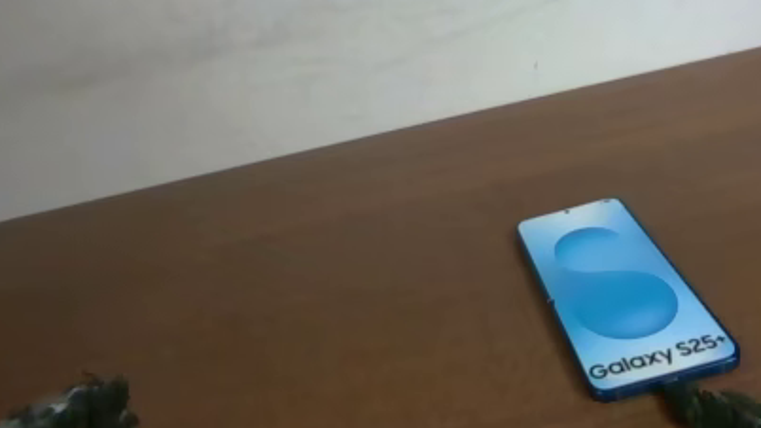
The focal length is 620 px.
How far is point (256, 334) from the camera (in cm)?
39.5
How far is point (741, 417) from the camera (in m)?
0.09
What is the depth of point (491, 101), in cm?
62.4
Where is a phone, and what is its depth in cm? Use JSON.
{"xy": [646, 338], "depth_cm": 31.0}
